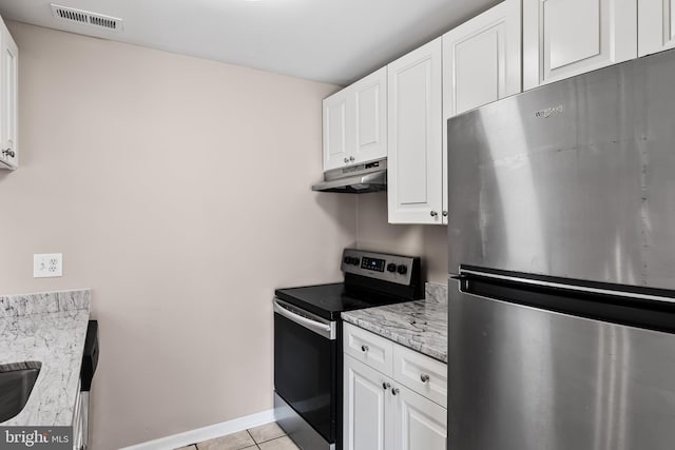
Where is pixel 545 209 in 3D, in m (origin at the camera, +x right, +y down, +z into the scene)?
(0.48, -0.04, 0.90)

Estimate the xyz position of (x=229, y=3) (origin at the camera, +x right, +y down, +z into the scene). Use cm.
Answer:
(-47, -97, 173)

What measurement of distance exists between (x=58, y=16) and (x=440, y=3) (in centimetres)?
175

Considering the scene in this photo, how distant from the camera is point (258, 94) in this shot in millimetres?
2531

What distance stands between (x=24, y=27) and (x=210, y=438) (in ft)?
7.91

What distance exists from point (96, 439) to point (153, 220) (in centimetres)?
119

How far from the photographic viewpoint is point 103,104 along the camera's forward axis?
2088 millimetres

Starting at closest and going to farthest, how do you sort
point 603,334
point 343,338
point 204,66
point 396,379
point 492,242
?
point 603,334 < point 492,242 < point 396,379 < point 343,338 < point 204,66

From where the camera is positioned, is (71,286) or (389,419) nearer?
(389,419)

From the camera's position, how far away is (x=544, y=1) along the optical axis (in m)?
1.35

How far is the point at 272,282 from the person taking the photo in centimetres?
259

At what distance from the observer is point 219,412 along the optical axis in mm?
2416

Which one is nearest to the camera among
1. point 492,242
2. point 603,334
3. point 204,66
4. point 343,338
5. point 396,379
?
point 603,334

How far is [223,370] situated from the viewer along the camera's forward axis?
2.43 metres

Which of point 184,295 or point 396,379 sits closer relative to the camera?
point 396,379

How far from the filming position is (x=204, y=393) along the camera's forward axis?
93.1 inches

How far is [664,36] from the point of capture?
106cm

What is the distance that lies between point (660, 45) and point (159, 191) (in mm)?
2232

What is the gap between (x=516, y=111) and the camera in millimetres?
974

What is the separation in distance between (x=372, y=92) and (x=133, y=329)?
1871mm

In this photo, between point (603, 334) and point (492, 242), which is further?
point (492, 242)

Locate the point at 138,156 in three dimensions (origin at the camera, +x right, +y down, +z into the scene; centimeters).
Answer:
(-110, -38, 218)

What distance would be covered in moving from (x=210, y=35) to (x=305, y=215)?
1.22 meters
